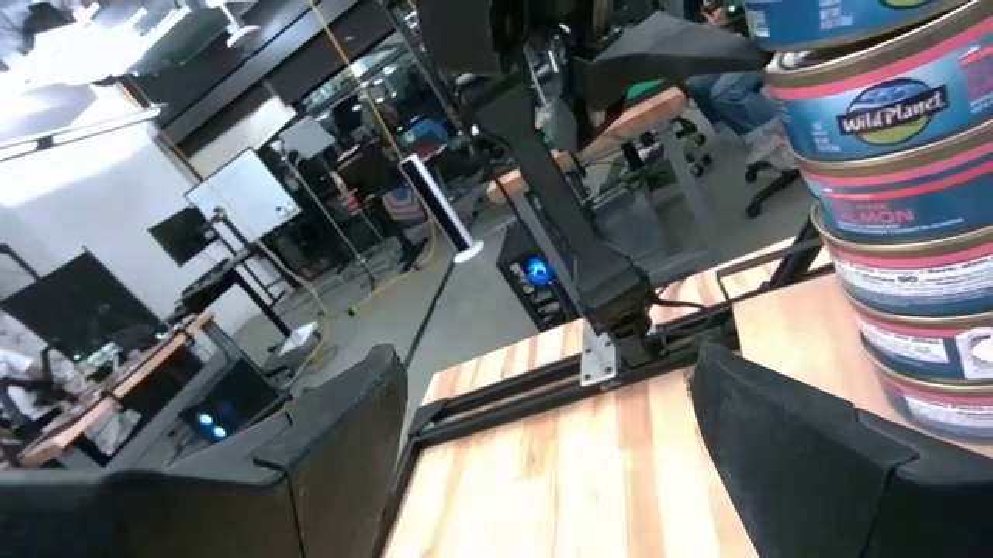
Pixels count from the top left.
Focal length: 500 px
Question: How far ahead of the fingertips is the can at (874, 99), measured along the gripper's pointing direction, in mm? Answer in a sentence.
Answer: I'd say 92 millimeters.

Question: In the gripper frame, what's the up/down move from the current aim to the can at (874, 99), in mm? Tell me briefly.
Answer: Just 57 millimeters up.

Question: How far left or right should I steer the arm to line up with the can at (874, 99), in mm? Tell me briefly.
Answer: Approximately 122 millimeters to the right.

